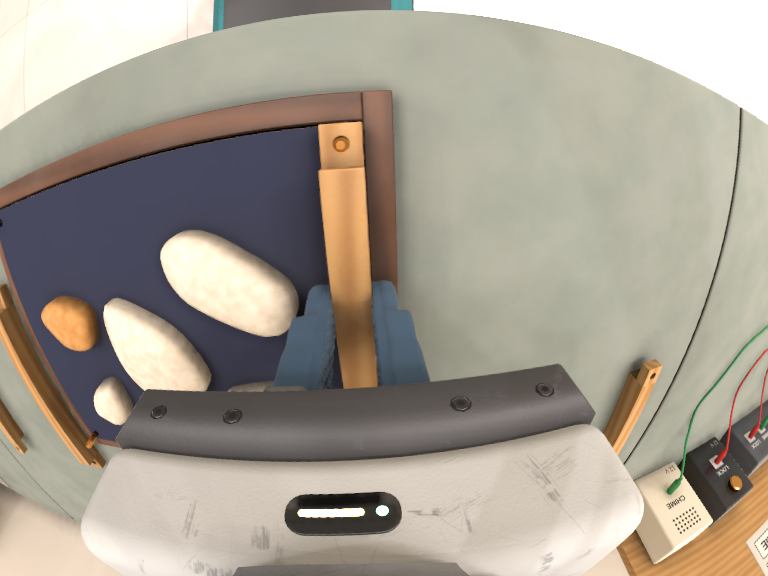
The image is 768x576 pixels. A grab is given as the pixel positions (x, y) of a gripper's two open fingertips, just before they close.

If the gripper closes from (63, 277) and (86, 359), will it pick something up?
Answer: Yes

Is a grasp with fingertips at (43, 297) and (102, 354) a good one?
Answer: Yes

